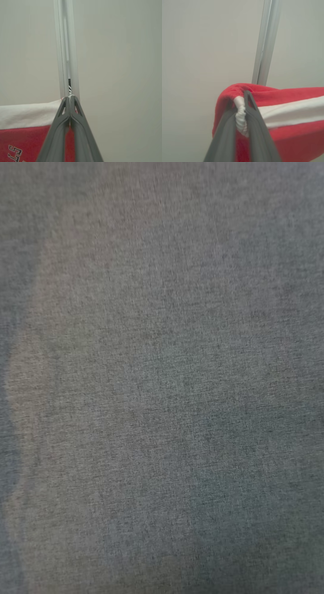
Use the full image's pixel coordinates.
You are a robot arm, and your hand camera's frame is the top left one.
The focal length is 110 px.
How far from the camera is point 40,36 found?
497mm

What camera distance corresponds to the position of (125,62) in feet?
1.490

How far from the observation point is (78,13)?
478 millimetres

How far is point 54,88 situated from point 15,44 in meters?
0.287

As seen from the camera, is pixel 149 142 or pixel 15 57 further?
pixel 15 57

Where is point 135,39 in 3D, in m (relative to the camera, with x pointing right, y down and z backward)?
(0.206, -0.157, -0.457)

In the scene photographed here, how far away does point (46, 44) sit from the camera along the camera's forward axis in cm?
49.2

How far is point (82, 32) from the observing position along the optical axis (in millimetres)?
479

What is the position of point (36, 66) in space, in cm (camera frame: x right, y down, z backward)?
(-20.5, -6.9, -49.6)

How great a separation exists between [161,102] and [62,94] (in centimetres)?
37.3

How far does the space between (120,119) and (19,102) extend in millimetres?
445

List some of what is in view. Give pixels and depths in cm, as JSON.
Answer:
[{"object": "aluminium post", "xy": [66, 45], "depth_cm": 48.0}]

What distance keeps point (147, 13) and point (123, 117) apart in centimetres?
40.7

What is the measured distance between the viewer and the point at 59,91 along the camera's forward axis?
1.550 feet

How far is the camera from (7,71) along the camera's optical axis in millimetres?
509

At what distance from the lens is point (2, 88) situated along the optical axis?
50.3 cm
